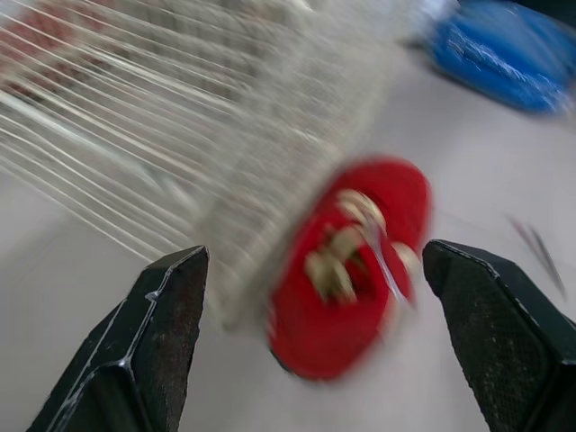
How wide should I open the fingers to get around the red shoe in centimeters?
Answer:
About 6.3cm
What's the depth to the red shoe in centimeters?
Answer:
About 17.0cm
